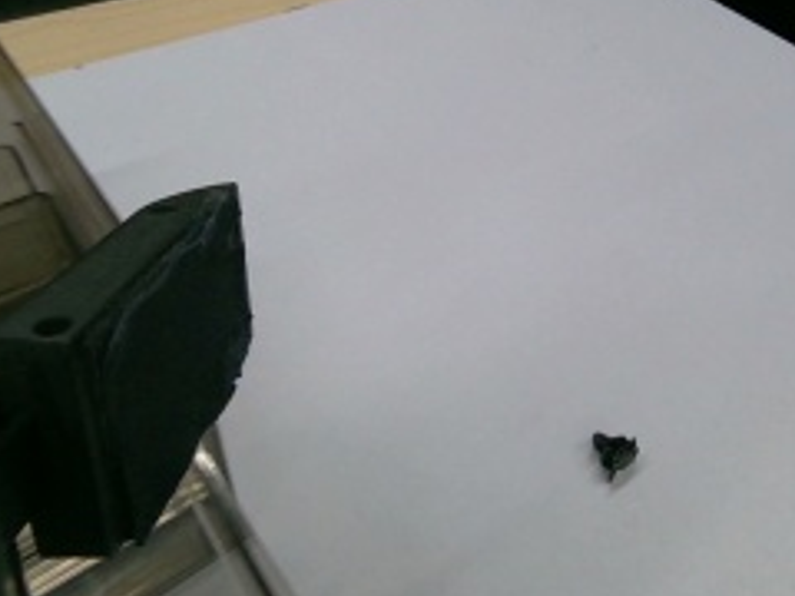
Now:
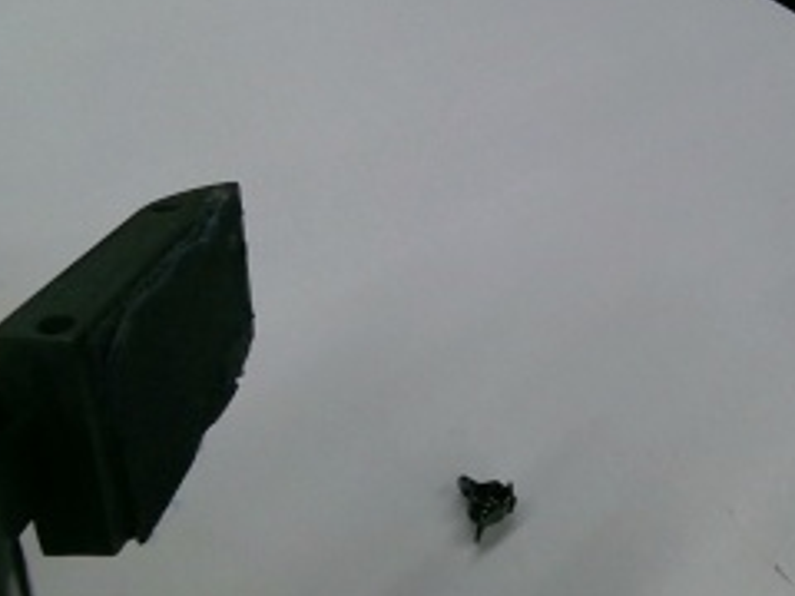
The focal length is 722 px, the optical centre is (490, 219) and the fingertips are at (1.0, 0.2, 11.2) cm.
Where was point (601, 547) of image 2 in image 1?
[704, 488]
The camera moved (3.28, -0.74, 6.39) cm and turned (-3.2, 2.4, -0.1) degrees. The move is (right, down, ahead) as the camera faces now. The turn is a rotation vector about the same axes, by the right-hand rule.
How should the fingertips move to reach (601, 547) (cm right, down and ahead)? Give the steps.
Match in image 1: (704, 488)
Lens distortion: small
Corrected for the turn = (704, 488) rotated by (3.2, -2.4, 0.1) degrees = (667, 441)
Parallax in y = 441 - 547 = -106 px
Pixels from centre = 441 - 219 = 222 px
Depth = (focal length * move down - pixels from centre * move ahead) / parallax = (722 * (-0.74) - 222 * 6.39) / (-106) = (-534.28 - 1418.58) / (-106) = -1952.86 / (-106) = 18.4 cm
Right of the camera = (x - centre x) * depth / focal length = (601 - 490) * 18.4 / 722 = 2.8 cm
Down from the camera = (y - centre y) * depth / focal length = (547 - 219) * 18.4 / 722 = 8.4 cm
From the fingertips = (right, down, depth) - fingertips = (2.8, 8.4, 18.4) - (1.0, 0.2, 11.2) = (1.8, 8.2, 7.2) cm
Is that point where the fingertips would close? no
